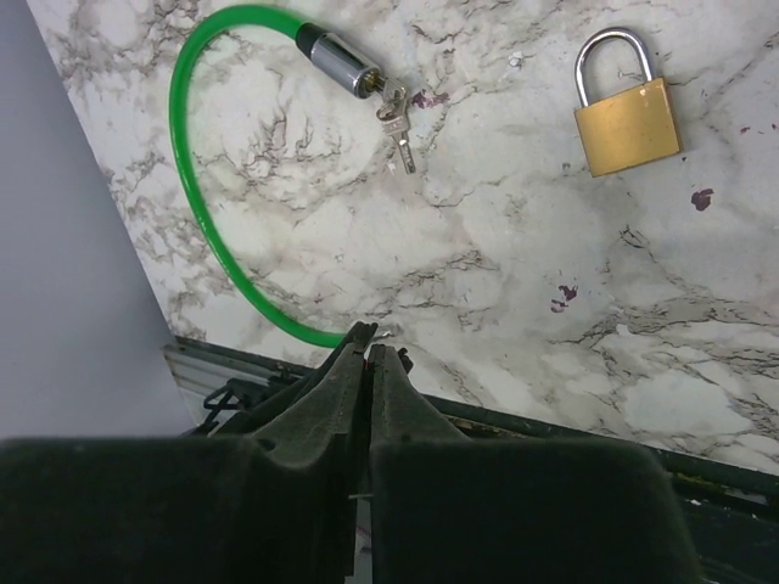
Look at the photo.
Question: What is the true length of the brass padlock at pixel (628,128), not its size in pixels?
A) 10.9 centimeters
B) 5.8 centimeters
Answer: B

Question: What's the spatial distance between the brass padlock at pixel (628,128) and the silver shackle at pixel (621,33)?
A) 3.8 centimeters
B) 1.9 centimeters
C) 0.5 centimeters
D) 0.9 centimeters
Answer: A

